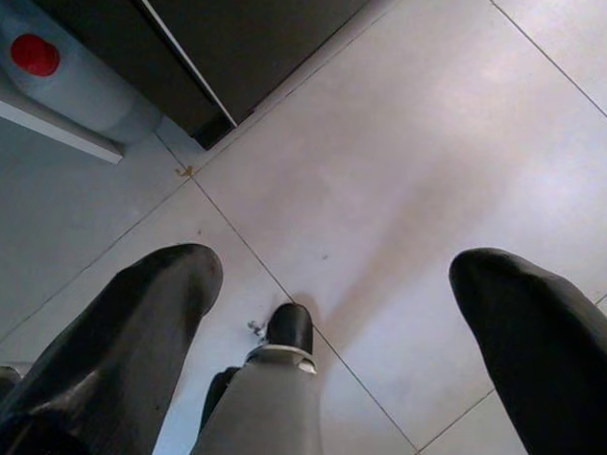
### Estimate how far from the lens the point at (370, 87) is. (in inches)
~25.9 in

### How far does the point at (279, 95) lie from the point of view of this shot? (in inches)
~26.2 in

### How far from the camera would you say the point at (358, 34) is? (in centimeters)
~66.5 cm

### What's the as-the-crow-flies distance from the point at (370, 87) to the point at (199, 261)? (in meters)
~0.630 m

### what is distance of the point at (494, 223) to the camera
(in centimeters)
~63.1 cm

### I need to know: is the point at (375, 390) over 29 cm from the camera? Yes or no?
Yes

